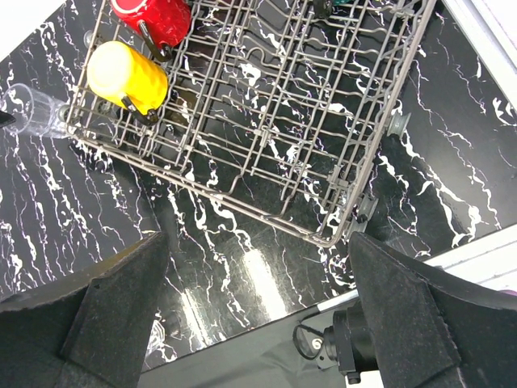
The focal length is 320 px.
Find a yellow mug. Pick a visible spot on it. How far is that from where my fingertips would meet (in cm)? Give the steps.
Where the fingertips would meet: at (257, 238), depth ≈ 14.9 cm
Yellow mug: at (126, 78), depth ≈ 44.3 cm
Ahead = object depth - fingertip depth = 44.3 - 14.9 = 29.4 cm
Right of the fingertips ≈ -18.9 cm
Down from the fingertips ≈ -18.7 cm
Total distance = √(ahead² + right² + down²) = √(29.4² + (-18.9)² + (-18.7)²) = 39.6 cm
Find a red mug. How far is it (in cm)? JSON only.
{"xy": [162, 20], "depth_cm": 46.3}
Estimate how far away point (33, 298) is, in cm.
7.4
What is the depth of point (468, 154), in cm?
38.4
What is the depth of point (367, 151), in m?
0.365
